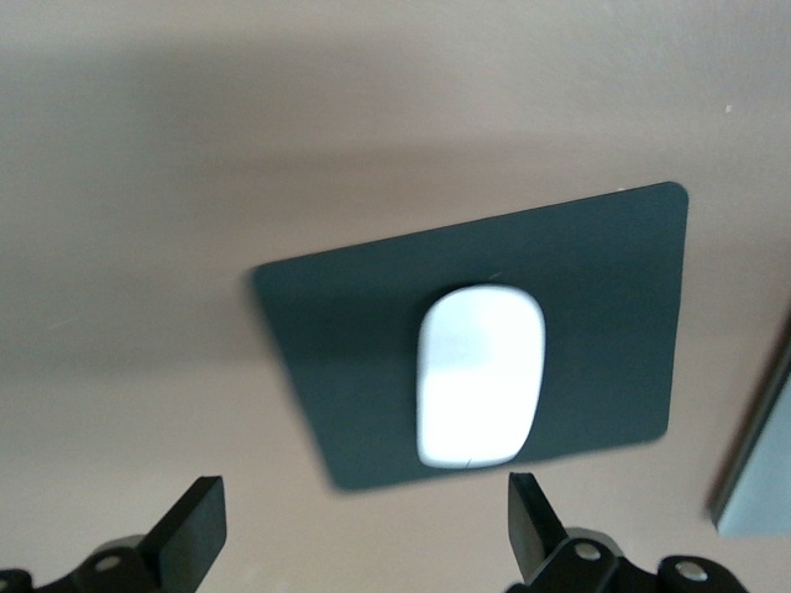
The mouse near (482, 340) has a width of 6 centimeters.
